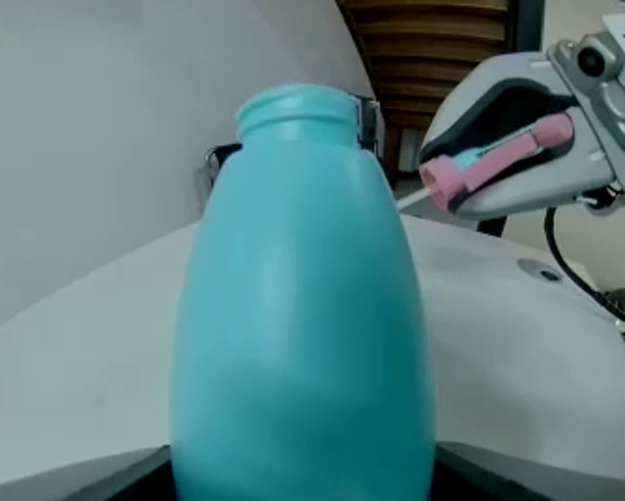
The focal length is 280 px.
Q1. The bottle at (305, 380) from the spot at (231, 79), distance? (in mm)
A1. They're about 1495 millimetres apart.

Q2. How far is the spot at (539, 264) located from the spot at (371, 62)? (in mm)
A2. My estimate is 2651 millimetres.

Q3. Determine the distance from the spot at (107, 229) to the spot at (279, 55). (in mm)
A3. Around 1276 millimetres, point to point.

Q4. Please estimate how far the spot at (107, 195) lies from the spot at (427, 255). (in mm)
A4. Around 1013 millimetres.

